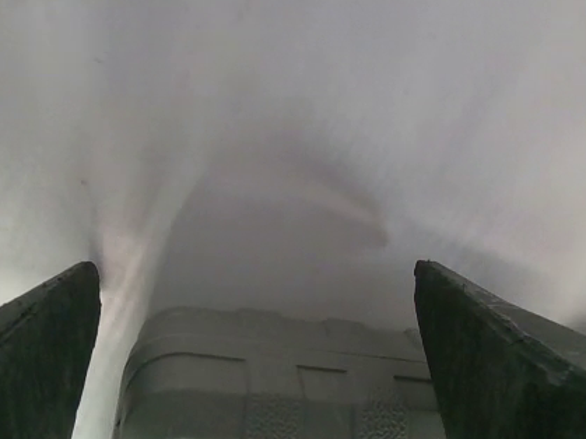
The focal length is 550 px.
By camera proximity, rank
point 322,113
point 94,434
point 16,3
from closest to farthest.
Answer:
point 16,3 → point 322,113 → point 94,434

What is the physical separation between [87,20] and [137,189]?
4.3 cm

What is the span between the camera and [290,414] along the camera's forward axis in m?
0.135

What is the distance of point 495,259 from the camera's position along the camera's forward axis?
0.170m

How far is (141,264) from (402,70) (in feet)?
0.287

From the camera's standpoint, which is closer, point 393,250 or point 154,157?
point 154,157

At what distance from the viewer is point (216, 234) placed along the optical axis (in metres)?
0.151

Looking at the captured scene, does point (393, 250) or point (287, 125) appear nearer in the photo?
point (287, 125)

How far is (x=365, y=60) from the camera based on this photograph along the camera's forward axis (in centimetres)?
13.9

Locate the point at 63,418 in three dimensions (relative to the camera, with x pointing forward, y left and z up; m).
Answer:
(0.120, 0.052, -0.045)

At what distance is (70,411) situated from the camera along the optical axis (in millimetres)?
125

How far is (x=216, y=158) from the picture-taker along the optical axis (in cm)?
14.2

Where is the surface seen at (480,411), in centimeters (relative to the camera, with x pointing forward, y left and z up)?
(10.9, -3.7, -3.8)

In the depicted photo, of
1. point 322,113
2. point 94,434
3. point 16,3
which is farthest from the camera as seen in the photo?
point 94,434

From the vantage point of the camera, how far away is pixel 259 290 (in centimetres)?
16.0

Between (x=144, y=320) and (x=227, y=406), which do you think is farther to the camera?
(x=144, y=320)

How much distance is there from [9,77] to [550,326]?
0.129 meters

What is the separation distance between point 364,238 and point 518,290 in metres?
0.056

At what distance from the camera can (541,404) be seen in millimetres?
86

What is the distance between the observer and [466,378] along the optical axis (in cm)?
11.6

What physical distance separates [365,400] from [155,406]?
0.053m

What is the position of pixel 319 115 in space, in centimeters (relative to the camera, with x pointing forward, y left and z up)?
(14.3, -0.7, 2.7)
